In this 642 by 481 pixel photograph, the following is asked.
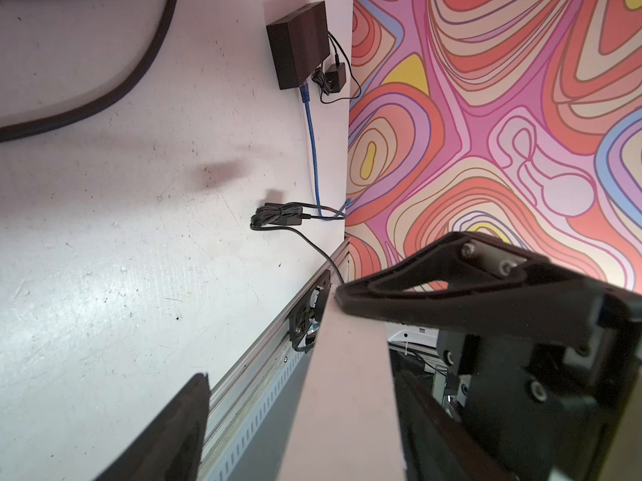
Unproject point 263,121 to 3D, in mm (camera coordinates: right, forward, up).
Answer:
(-72, 327, 138)

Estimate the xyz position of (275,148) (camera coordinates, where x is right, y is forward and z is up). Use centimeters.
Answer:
(-6.3, 36.0, 11.7)

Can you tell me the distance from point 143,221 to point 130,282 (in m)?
0.043

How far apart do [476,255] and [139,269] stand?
0.218 meters

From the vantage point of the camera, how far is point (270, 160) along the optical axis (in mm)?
352

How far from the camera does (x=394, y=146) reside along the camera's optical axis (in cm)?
71.4

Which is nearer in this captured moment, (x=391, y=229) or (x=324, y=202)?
(x=324, y=202)

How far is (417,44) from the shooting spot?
0.640 metres

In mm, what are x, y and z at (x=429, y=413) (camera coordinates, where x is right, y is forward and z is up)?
(28, 74, -42)

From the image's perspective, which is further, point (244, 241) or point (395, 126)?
point (395, 126)

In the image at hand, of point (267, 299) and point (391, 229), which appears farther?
point (391, 229)

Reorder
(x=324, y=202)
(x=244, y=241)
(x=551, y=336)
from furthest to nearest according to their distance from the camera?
(x=324, y=202) > (x=244, y=241) > (x=551, y=336)

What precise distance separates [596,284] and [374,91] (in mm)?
712

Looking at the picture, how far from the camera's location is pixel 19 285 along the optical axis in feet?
0.431

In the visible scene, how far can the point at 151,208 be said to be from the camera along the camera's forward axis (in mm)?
198

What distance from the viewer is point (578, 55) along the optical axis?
560 mm

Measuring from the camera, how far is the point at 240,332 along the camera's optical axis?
33.1cm

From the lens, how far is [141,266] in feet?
0.639

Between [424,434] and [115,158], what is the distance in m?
0.214

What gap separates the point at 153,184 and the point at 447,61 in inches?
27.23

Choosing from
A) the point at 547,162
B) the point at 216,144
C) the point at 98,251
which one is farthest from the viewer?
the point at 547,162

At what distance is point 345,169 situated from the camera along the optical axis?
2.283 feet

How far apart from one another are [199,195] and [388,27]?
0.660 m
